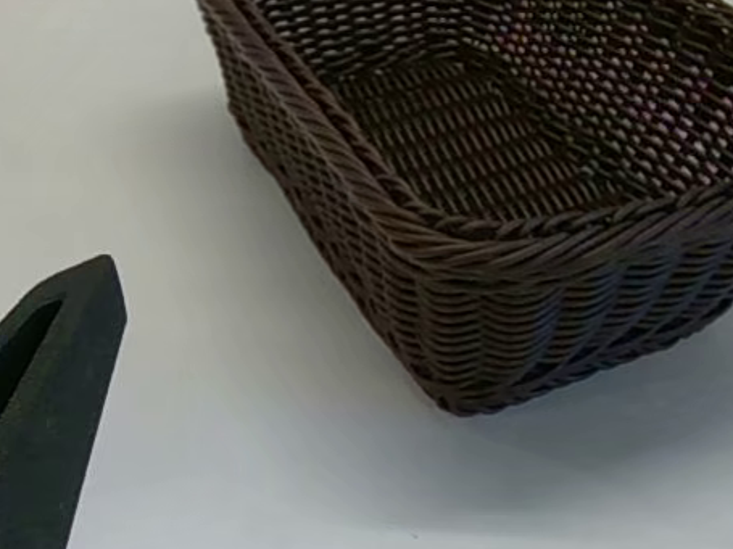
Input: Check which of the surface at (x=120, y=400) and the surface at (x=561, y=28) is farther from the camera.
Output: the surface at (x=561, y=28)
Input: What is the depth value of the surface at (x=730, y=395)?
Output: 43.9 centimeters
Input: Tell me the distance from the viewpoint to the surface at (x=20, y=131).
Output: 57.0 centimeters
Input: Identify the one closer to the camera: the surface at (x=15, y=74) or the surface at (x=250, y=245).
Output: the surface at (x=250, y=245)
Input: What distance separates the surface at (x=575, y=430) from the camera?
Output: 41.6 centimeters
